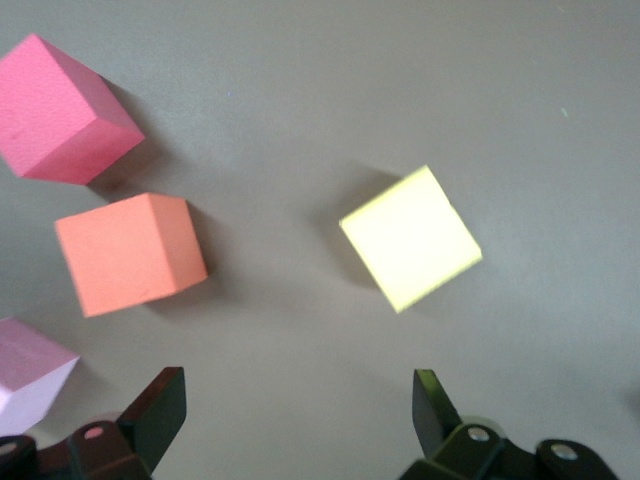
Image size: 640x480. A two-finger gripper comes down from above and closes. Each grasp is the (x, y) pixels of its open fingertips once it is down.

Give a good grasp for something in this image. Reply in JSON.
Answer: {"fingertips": [[119, 193], [157, 312]]}

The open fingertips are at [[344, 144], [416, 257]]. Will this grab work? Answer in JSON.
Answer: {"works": false, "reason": "finger_hits_object"}

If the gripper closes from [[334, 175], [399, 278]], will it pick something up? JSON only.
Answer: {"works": false, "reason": "finger_hits_object"}

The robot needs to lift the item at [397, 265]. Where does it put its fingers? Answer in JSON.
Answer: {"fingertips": [[349, 270], [456, 203]]}

